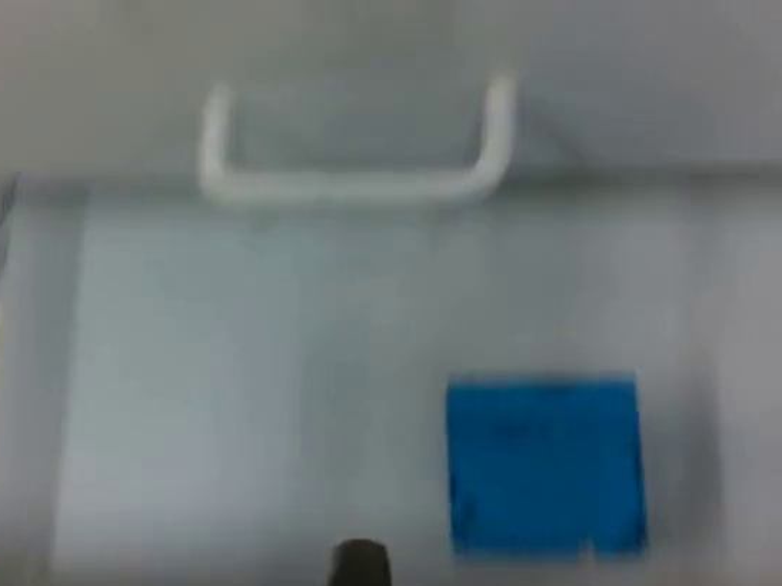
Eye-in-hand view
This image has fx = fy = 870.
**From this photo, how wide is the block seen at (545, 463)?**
4.9 centimetres

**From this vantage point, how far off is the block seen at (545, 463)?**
22.8 centimetres

